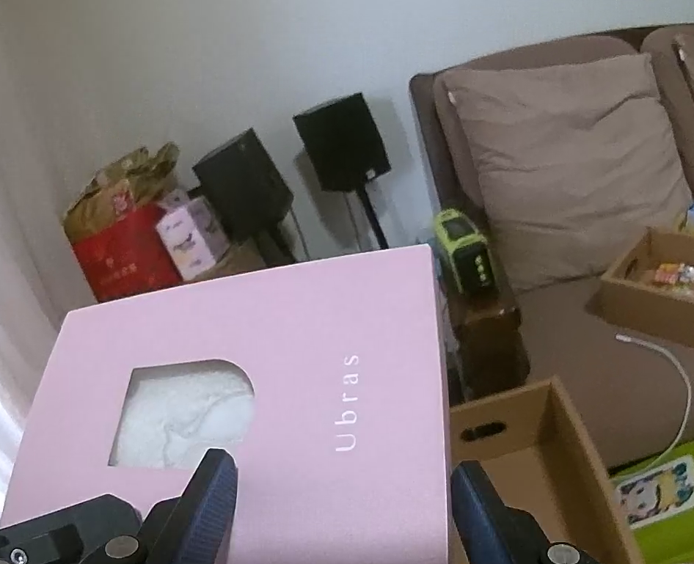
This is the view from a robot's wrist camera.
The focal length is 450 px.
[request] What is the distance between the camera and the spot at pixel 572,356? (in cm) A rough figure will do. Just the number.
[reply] 69
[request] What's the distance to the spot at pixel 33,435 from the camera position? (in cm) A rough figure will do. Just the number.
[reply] 15
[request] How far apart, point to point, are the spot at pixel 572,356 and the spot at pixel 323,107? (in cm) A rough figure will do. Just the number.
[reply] 77
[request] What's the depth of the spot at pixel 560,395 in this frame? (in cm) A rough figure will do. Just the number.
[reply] 51
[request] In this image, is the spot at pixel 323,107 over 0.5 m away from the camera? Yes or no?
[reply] yes
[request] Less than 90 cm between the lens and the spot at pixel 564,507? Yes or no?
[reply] yes
